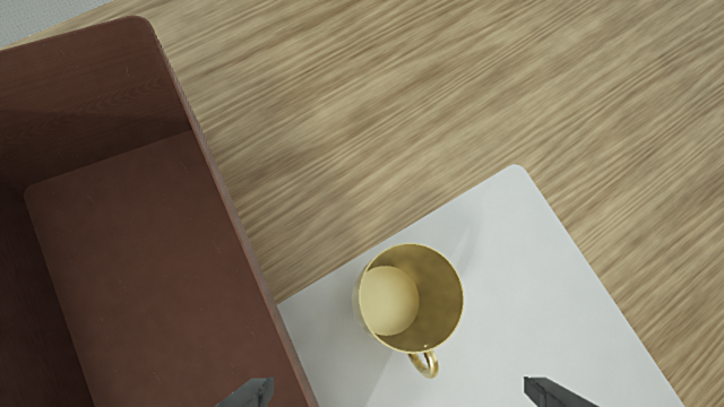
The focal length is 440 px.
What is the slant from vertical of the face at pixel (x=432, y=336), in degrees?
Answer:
3 degrees
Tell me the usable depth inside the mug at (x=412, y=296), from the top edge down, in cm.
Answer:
11.0cm
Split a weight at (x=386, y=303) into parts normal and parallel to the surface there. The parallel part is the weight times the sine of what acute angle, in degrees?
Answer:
0 degrees
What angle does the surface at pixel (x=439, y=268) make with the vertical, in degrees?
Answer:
2 degrees
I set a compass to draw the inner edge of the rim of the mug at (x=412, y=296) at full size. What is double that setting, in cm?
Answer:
9.2cm
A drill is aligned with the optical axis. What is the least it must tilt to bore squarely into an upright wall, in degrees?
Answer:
73 degrees
